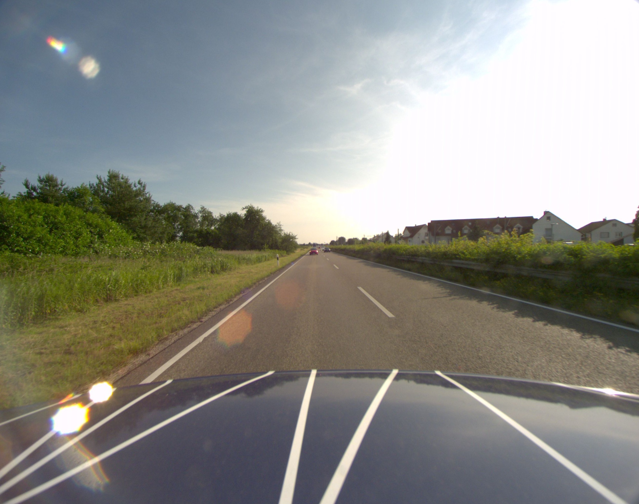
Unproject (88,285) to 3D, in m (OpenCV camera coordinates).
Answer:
(-7.28, 1.04, 7.41)

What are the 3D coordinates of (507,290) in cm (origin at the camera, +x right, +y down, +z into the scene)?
(550, 113, 718)

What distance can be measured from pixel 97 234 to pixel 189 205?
128 ft

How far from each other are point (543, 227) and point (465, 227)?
31323 mm

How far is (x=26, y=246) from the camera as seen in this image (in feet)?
44.9

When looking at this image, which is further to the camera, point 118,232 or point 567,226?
point 567,226

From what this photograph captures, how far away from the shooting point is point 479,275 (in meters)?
9.54

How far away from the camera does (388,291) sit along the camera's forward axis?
885cm

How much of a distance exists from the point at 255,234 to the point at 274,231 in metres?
6.35

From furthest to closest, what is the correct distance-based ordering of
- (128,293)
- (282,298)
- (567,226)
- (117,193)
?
(567,226) → (117,193) → (128,293) → (282,298)

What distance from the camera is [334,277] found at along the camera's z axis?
13171 mm

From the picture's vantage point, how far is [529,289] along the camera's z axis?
23.0 feet

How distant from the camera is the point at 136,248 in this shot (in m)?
20.9

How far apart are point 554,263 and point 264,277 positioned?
11.6 meters

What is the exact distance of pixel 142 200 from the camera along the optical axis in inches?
1142

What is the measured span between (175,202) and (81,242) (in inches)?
1763

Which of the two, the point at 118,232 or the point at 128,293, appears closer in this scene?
the point at 128,293

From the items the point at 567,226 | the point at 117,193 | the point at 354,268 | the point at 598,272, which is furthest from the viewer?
the point at 567,226

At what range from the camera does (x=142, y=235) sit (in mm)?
26047

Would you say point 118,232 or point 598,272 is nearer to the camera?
point 598,272

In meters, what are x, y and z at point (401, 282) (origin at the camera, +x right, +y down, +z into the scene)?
(3.62, 1.34, 10.78)

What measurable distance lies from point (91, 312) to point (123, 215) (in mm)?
24884

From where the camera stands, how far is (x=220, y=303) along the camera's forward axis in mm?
7314
